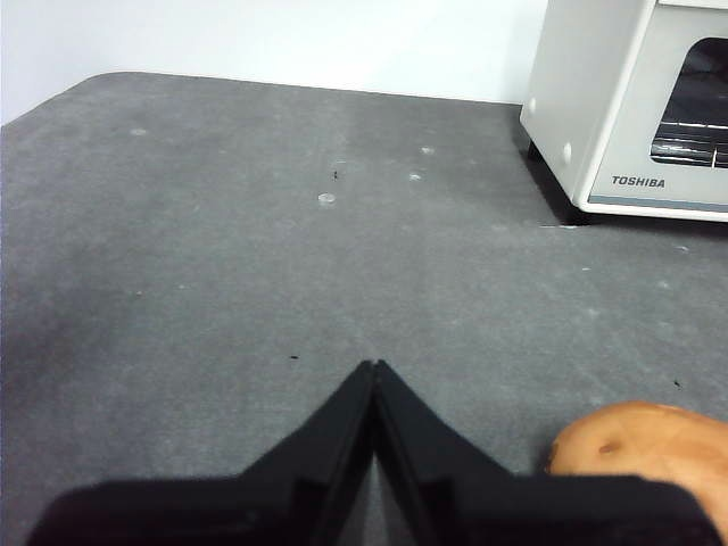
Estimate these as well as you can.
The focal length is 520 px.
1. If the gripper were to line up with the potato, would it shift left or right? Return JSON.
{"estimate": "right"}
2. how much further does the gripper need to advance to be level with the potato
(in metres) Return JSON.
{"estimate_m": 0.056}
